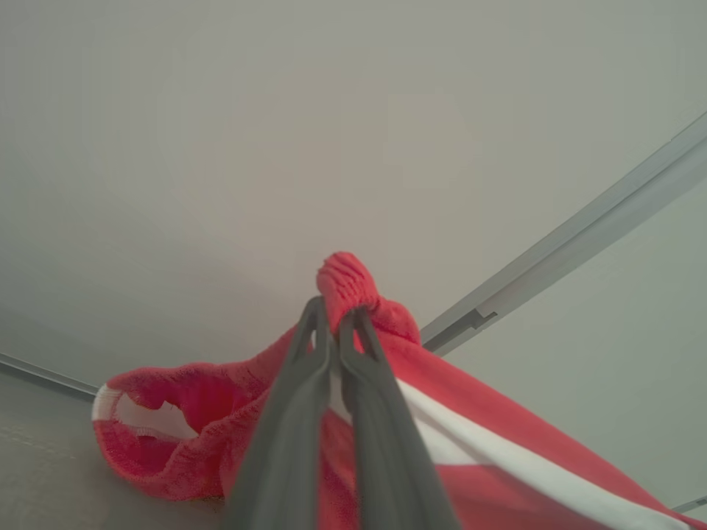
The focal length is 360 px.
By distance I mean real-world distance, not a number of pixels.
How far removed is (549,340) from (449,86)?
329mm

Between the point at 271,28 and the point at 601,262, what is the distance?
374 mm

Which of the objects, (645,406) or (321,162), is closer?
(321,162)

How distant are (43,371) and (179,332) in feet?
0.58

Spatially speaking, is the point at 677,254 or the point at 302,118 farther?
the point at 677,254

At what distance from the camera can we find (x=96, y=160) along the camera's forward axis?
0.26 meters

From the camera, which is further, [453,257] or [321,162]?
[453,257]

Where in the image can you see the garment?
(518, 457)

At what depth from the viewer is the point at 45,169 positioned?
262 mm

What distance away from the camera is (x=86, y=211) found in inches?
11.27

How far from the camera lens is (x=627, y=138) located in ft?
0.97

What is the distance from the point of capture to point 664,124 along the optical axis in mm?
291

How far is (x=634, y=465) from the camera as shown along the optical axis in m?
0.63

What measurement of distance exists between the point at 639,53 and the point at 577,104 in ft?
0.17

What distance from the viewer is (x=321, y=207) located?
30.9cm

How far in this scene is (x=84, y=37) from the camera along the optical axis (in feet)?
0.71

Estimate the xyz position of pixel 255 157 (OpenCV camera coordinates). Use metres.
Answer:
(-0.076, -0.083, 0.276)

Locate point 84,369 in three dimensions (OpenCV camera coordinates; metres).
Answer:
(-0.306, 0.120, 0.398)
